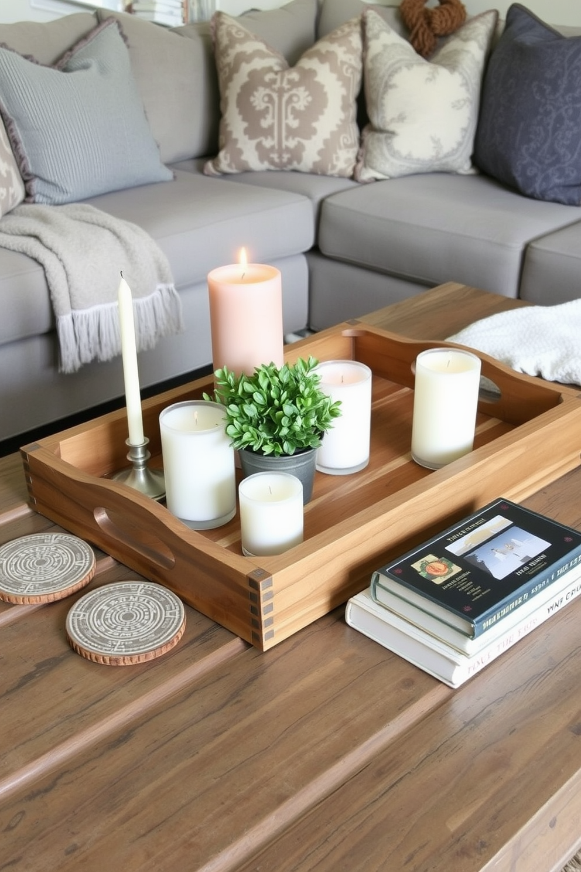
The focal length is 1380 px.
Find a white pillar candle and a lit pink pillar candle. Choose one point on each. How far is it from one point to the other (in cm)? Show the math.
White pillar candle: at (130, 364), depth: about 147.2 cm
Lit pink pillar candle: at (246, 316), depth: about 149.1 cm
Gap across the image: about 13.4 cm
Depth gap = 149.1 - 147.2 = 1.9 cm
Straight-line distance = sqrt(gap across the image^2 + depth gap^2) = sqrt(13.4^2 + 1.9^2) = 13.5 cm
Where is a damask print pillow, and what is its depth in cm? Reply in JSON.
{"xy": [421, 99], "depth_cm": 293.3}
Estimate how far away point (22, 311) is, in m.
2.301
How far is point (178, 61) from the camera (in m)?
3.034
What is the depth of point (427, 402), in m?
1.549
